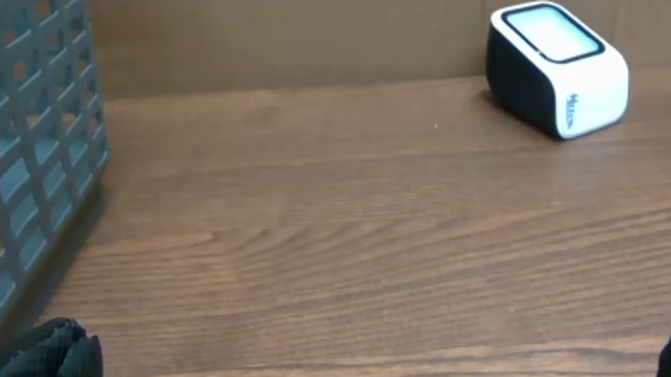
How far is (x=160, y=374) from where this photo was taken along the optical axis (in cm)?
30.8

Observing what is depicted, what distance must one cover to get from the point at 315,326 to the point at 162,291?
0.104 meters

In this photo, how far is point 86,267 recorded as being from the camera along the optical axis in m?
0.386

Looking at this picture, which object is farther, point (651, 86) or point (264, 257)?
point (651, 86)

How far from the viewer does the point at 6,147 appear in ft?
0.960

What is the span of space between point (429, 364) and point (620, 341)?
10.6 centimetres

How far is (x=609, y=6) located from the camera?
0.575m

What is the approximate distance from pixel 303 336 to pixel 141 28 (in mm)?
423

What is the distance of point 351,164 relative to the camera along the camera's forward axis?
0.476 meters

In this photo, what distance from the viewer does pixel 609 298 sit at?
32.7 cm

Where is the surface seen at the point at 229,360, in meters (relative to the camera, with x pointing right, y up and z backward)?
(-0.057, -0.093, -0.312)

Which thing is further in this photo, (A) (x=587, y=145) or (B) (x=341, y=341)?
(A) (x=587, y=145)

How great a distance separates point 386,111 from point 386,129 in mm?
43

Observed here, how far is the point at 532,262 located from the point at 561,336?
0.203 ft

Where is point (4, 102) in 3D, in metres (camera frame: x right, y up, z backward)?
(-0.164, 0.043, -0.282)

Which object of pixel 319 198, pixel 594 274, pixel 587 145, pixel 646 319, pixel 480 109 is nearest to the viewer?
pixel 646 319

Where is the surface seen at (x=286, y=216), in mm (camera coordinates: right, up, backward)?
(-36, -20, -420)

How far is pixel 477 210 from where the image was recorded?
16.10 inches

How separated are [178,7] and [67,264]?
1.030ft

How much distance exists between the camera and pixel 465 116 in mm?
536

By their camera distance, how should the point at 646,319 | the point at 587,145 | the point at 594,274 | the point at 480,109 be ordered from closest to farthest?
the point at 646,319
the point at 594,274
the point at 587,145
the point at 480,109

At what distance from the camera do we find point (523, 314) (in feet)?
1.061

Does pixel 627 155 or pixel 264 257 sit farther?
pixel 627 155
